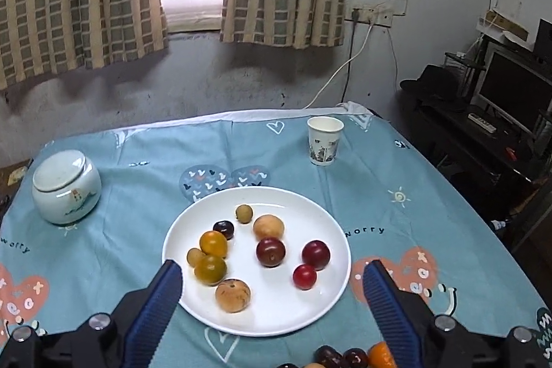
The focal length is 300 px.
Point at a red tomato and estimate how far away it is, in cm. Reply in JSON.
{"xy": [304, 275], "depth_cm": 35.7}
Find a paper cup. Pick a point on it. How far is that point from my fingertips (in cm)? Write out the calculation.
Where the fingertips would meet: at (270, 262), depth ≈ 13.1 cm
Paper cup: at (323, 128), depth ≈ 54.6 cm
Forward = object depth − fingertip depth = 54.6 − 13.1 = 41.5 cm
Right of the fingertips ≈ 9.9 cm
Down from the fingertips ≈ -14.3 cm
Total distance = √(forward² + right² + down²) = √(41.5² + 9.9² + (-14.3)²) = 45.0 cm
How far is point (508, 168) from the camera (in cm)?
79.8
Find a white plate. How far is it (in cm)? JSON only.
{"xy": [280, 308], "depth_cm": 34.8}
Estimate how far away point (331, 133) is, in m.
0.541
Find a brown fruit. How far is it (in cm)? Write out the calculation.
Pixel: (267, 225)
Opposite edges: (252, 228), (284, 226)
Size in pixels = √((284 − 252)² + (228 − 226)²) = 32 px
True size ≈ 4.5 cm
Depth = focal length × true size ÷ size in pixels = 300 × 4.5 ÷ 32 = 42.2 cm
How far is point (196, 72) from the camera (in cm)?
105.0
